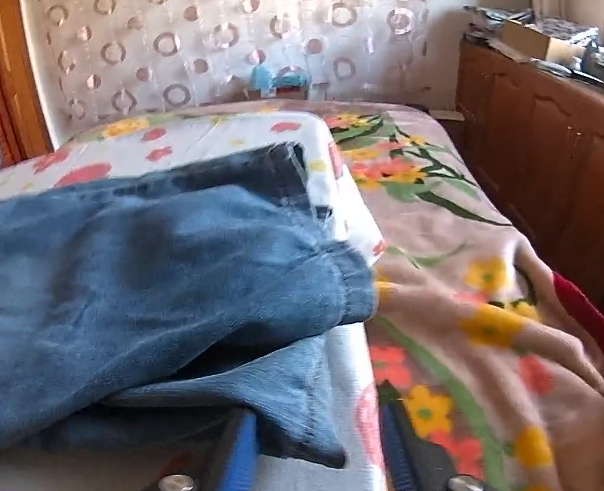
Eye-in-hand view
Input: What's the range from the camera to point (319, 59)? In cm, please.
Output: 193.4
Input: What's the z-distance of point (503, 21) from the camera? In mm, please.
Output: 1475
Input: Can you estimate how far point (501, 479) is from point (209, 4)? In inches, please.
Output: 86.4
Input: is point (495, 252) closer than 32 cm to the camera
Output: nope
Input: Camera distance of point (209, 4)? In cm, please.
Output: 174.3
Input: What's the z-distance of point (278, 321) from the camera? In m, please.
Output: 0.149
